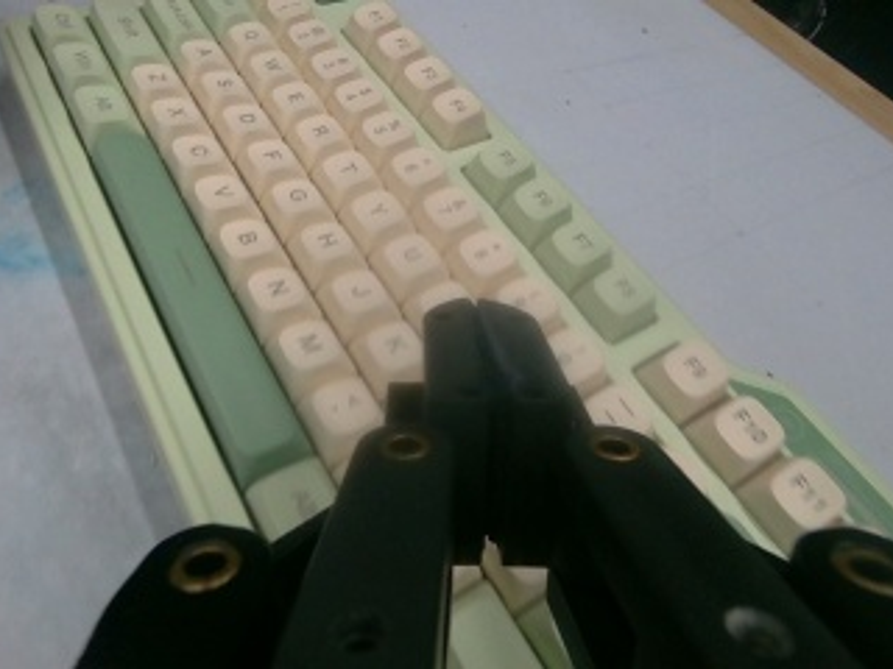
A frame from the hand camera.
1. Imagine arms parked at each side of the frame. Which arm, left or right, would need to stretch more to reach the space bar?
a: left
b: right
b: right
2. Gust hitting the space bar on its centre-facing side: would it move left or right in the photo?
a: right
b: left
b: left
